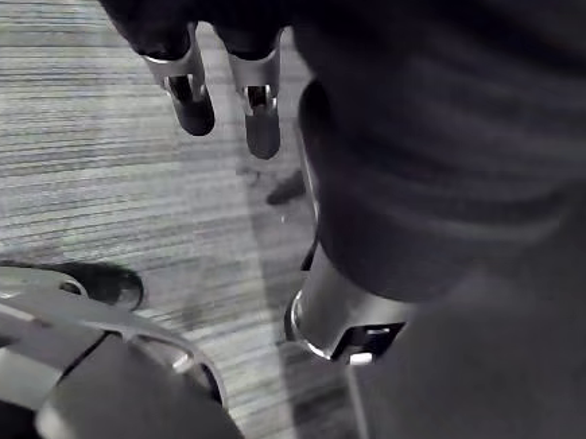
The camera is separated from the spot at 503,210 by 8.3 cm.
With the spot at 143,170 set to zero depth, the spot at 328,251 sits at -45.8 cm.
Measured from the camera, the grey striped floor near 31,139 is 54.3 cm away.
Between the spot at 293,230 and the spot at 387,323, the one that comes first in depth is the spot at 387,323.
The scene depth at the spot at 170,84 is 18.0 cm.
